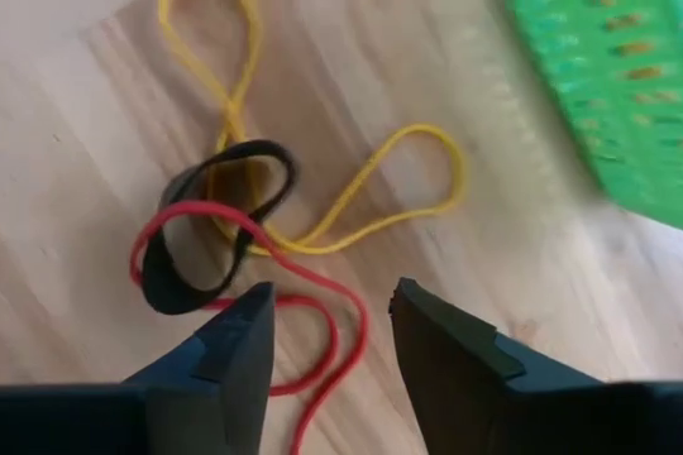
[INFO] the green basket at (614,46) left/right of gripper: Right
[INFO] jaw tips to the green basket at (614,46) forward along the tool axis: 20 mm
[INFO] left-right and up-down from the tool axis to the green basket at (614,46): 71 mm to the right / 63 mm up
